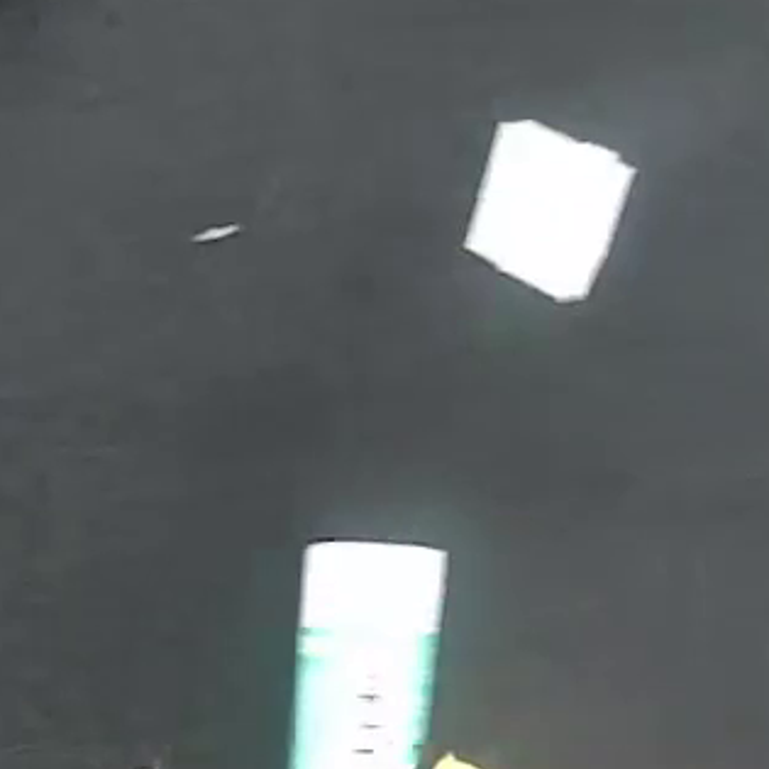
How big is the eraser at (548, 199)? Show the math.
Physical size ≈ 2.6 cm
Edge pixels: (522, 281), (569, 138)
Size in the image = √((569 − 522)² + (281 − 138)²) = 151 px
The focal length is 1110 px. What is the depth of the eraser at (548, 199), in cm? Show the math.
Depth = focal length × physical size ÷ size in the image = 1110 × 2.6 ÷ 151 = 19.1 cm
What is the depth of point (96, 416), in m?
0.18
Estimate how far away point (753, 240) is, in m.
0.20
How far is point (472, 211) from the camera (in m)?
0.19
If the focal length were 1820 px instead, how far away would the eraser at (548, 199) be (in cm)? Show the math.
Depth = focal length × physical size ÷ size in the image = 1820 × 2.6 ÷ 151 = 31.3 cm
